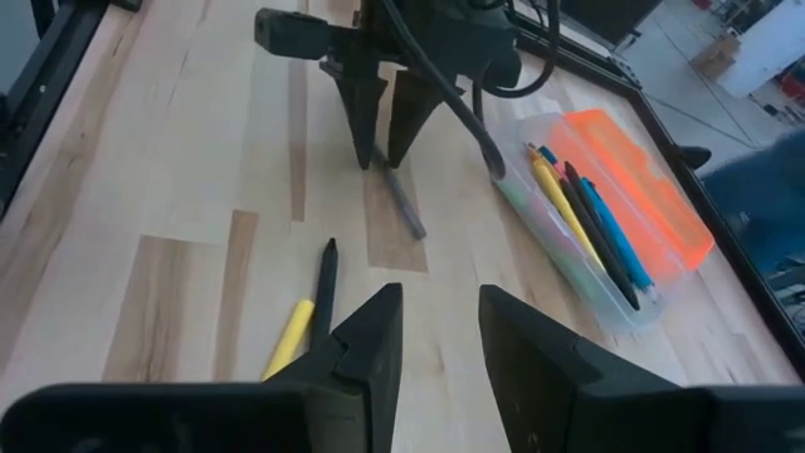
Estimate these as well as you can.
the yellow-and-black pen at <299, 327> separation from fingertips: 135 millimeters
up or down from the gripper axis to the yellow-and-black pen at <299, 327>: down
